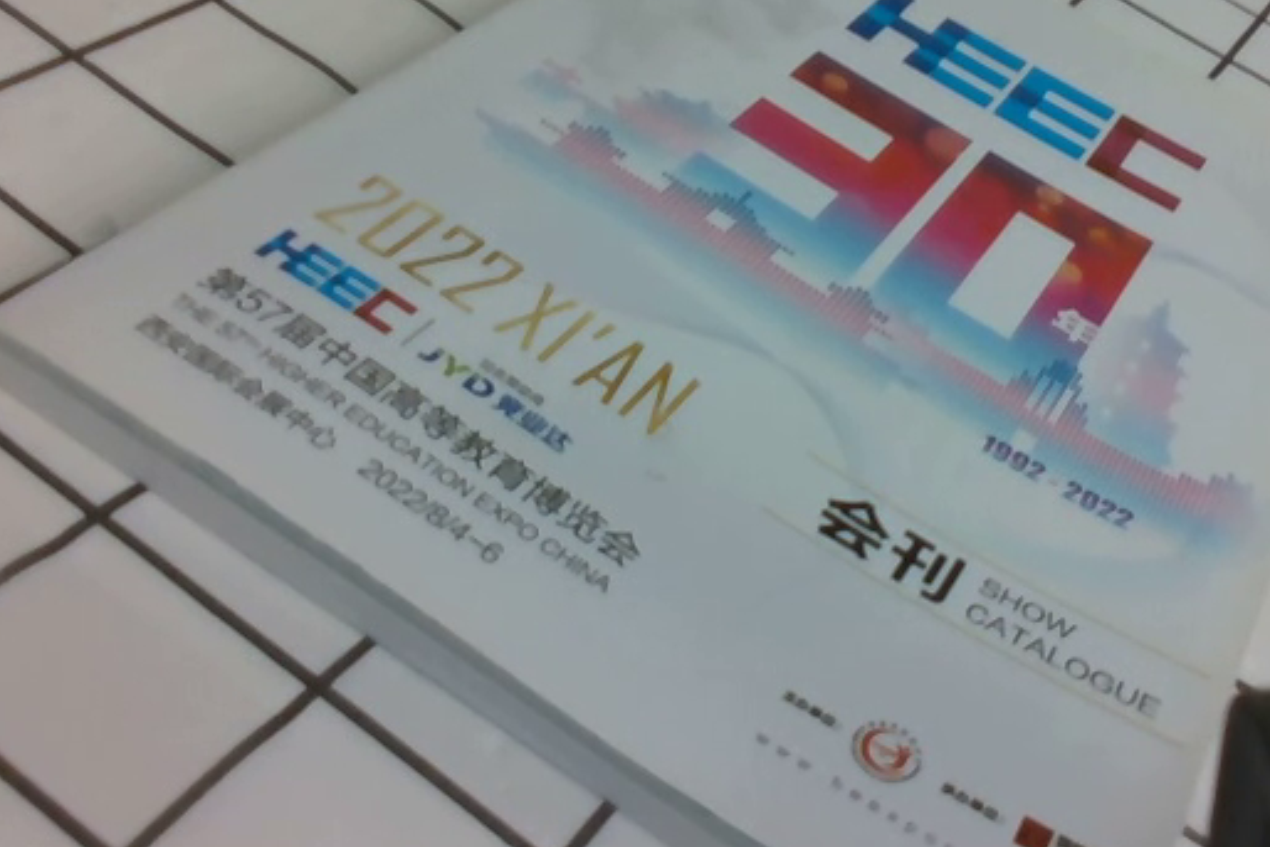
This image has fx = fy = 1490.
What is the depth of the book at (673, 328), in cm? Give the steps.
True size: about 21.3 cm
Edges: (298, 130), (1246, 630)
Size in pixels = sqrt((1246 - 298)^2 + (630 - 130)^2) = 1072 px
Depth = focal length * true size / size in pixels = 1490 * 21.3 / 1072 = 29.6 cm
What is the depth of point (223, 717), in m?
0.232
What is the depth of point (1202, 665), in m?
0.286
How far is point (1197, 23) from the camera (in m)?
0.471
